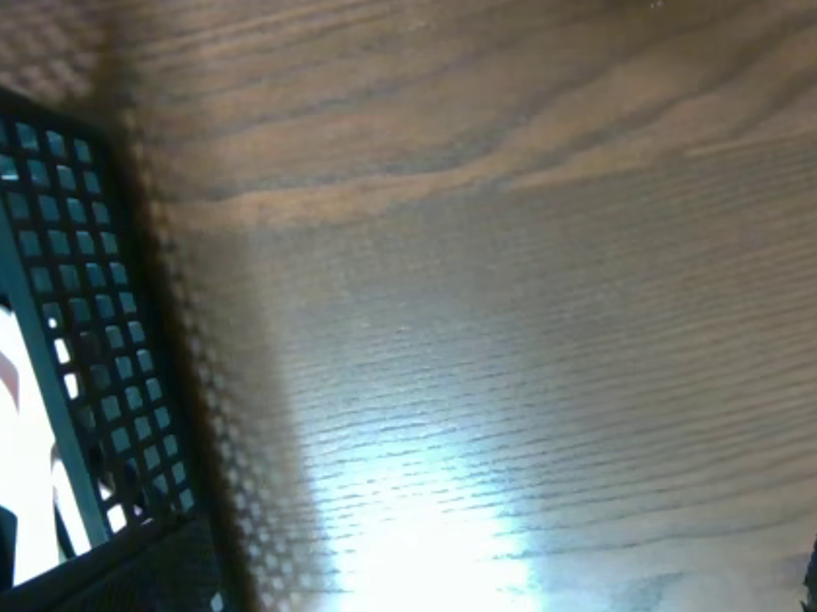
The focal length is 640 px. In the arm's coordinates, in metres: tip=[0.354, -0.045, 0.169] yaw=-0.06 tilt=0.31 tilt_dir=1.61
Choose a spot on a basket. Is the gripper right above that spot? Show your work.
Basket: at (10, 225)
Going straight down, the gripper lands at: (520, 368)
Error right in the image ≈ -0.152 m
Error up in the image ≈ 0.056 m
Image right, in the arm's axes = (cos(yaw), sin(yaw)) = (cos(-0.06), sin(-0.06)) = (0.998, -0.060)
Image up, in the arm's axes = (-sin(yaw), cos(yaw)) = (0.060, 0.998)
Move = error right * image right + error up * image up = -0.152 * (0.998, -0.060) + 0.056 * (0.060, 0.998) = (-0.148, 0.065) m
Target = tip + move = (0.354, -0.045) + (-0.148, 0.065) = (0.206, 0.020) m
Distance to move = sqrt((-0.148)^2 + 0.065^2) = 0.162 m
Lined up (within 0.02 m)? 0.162 >= 0.02, so no
